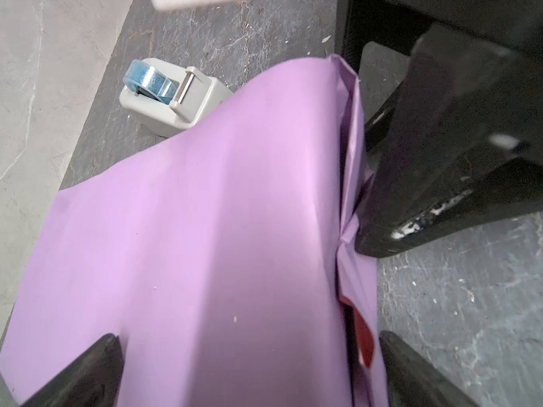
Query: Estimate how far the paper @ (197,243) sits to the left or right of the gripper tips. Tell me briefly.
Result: The side-to-side move that centers the gripper on the paper @ (197,243) is 18 millimetres left.
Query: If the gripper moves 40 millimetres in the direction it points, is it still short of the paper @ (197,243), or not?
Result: no
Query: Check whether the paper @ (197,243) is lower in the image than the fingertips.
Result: No.
